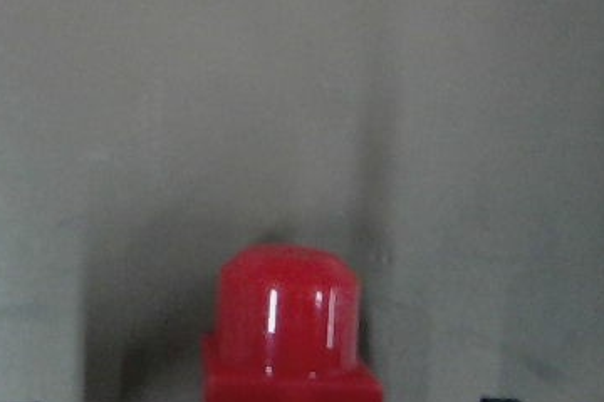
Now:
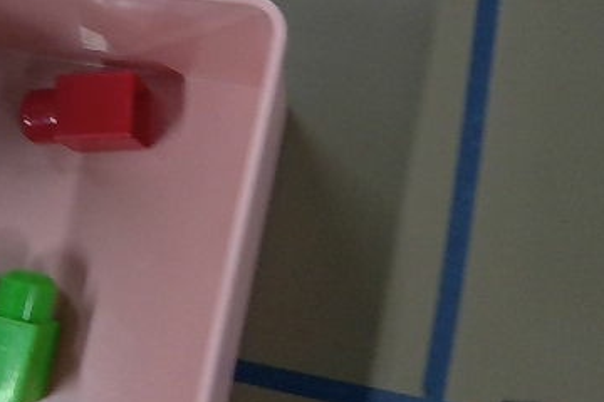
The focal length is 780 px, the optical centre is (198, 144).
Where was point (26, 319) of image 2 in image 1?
out of view
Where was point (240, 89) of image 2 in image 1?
out of view
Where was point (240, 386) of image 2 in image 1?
out of view
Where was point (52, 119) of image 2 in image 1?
out of view
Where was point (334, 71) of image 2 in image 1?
out of view
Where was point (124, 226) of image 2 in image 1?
out of view
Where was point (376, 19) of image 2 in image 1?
out of view
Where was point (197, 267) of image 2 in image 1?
out of view
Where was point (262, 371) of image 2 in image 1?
out of view
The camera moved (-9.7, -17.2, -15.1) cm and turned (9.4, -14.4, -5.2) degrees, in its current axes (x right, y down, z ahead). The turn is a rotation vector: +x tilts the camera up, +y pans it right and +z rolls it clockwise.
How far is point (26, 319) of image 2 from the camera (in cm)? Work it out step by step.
In image 1: out of view, so can't triangulate
Depth ≈ 34.9 cm
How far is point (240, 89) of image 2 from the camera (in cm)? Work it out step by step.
In image 1: out of view, so can't triangulate
Depth ≈ 37.3 cm
